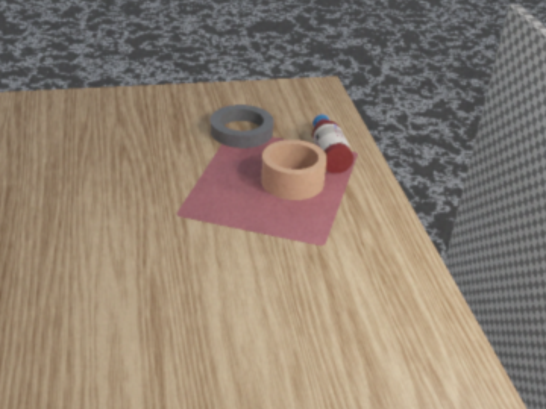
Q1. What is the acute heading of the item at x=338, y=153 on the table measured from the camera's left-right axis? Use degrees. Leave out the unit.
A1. 80

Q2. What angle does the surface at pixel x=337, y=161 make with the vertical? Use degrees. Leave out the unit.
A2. 0

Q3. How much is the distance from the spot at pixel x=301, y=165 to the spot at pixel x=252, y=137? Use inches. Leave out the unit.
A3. 4.1

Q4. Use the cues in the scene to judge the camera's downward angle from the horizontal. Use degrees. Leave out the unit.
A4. 36

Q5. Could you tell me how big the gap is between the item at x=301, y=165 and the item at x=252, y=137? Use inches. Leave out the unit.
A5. 2.8

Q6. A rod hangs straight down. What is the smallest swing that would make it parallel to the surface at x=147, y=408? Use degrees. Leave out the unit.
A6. 90

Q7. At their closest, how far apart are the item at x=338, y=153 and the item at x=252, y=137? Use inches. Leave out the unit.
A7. 2.6

